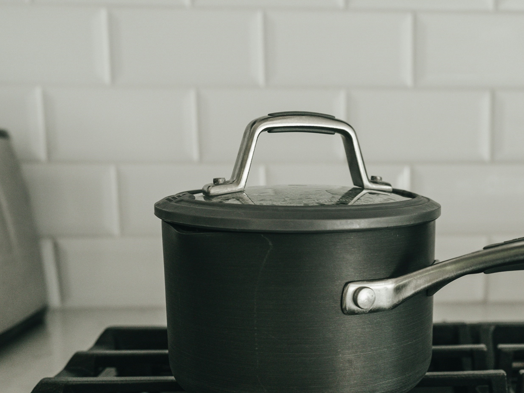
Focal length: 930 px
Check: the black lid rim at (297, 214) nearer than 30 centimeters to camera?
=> no
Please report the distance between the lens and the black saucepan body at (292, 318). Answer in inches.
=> 21.0 inches
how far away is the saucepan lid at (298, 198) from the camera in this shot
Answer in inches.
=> 22.3 inches
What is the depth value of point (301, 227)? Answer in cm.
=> 52.2 centimeters
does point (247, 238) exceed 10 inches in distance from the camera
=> yes
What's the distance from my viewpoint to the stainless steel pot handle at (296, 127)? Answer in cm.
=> 59.2 centimeters
